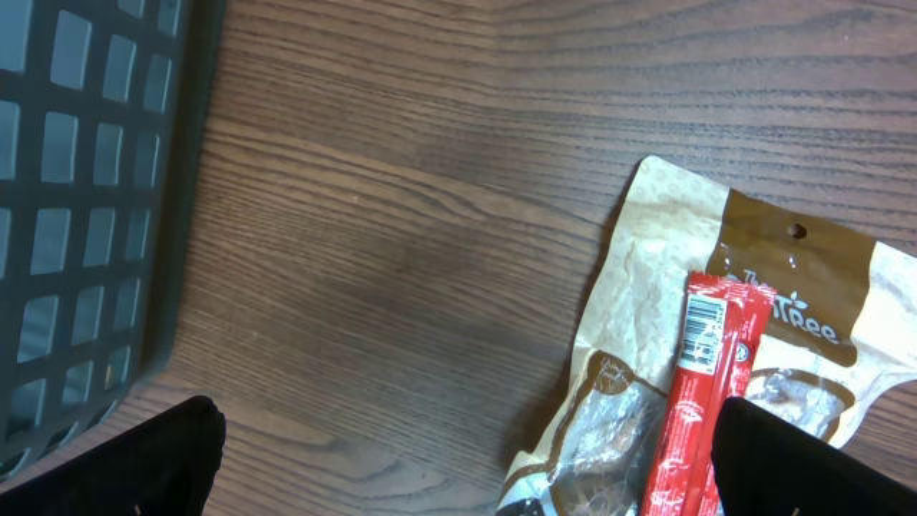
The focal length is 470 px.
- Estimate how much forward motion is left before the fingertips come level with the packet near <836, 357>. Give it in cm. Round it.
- 9 centimetres
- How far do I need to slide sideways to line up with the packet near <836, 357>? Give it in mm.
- 167 millimetres right
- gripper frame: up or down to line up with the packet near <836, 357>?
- down
